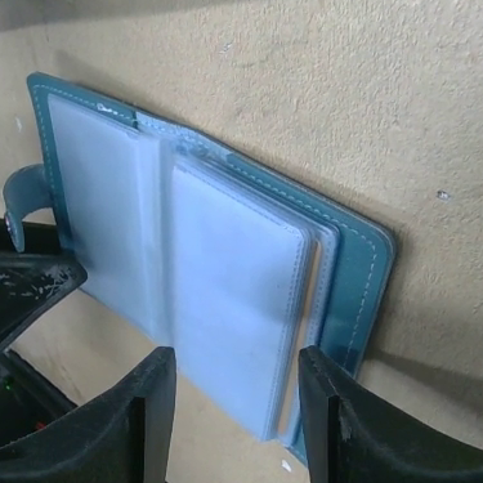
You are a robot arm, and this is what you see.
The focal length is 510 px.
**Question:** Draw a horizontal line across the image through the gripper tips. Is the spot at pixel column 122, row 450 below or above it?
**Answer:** Below.

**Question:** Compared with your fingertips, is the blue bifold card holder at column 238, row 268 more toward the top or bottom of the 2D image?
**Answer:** Top.

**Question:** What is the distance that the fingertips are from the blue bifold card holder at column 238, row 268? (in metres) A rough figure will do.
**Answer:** About 0.03 m.

